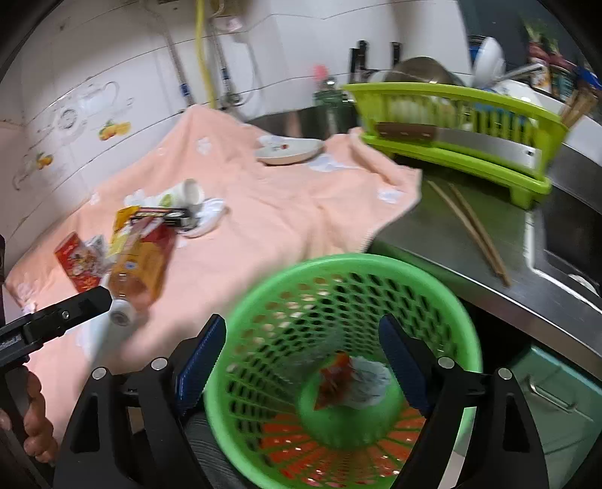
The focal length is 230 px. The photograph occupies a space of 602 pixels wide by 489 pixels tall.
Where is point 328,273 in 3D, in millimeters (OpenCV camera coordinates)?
(35, 22, 289)

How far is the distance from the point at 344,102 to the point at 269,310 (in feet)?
1.959

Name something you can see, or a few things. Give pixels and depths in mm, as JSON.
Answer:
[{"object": "peach towel", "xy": [263, 225], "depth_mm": 318}, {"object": "orange wrapper", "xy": [333, 380], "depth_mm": 369}]

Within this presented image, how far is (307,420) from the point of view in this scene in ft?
1.096

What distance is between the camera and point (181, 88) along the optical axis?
1.587 feet

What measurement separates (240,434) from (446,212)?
0.369 meters

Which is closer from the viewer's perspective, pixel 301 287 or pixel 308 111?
pixel 301 287

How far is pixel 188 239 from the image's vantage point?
1.130 feet

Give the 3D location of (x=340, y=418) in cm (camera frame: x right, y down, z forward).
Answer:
(6.9, 28.2, 32.3)

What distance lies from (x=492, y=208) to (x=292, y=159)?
427 mm

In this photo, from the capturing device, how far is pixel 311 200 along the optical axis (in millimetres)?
315

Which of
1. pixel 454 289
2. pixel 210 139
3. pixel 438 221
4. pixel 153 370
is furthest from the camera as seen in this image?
pixel 210 139

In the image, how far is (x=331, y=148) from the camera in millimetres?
531

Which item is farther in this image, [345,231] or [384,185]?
[384,185]

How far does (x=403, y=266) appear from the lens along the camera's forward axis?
0.245m

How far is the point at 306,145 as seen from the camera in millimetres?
583

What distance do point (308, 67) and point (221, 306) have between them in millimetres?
738

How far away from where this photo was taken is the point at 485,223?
244mm
